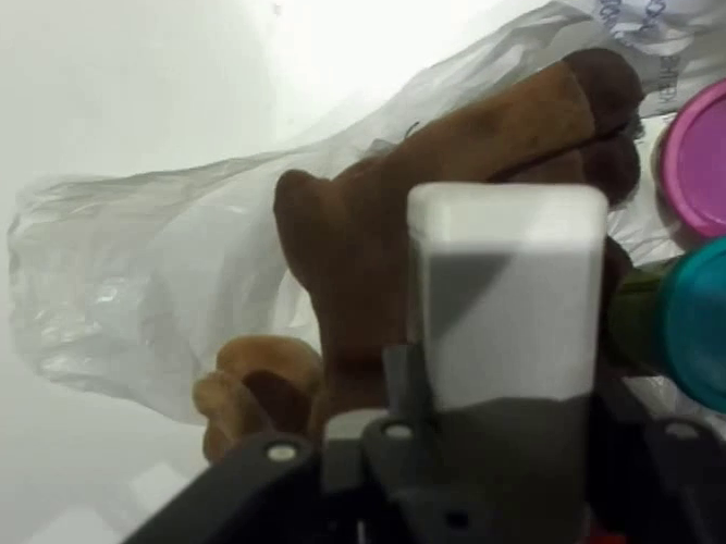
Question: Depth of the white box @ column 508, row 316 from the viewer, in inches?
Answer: About 5.8 inches from the camera.

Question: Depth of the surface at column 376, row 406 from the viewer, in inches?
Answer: About 10.2 inches from the camera.

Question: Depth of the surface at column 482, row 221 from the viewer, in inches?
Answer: About 5.7 inches from the camera.

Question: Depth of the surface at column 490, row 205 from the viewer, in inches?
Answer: About 5.7 inches from the camera.

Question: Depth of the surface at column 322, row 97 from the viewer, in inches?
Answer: About 12.0 inches from the camera.

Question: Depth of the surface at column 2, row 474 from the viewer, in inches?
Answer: About 14.1 inches from the camera.

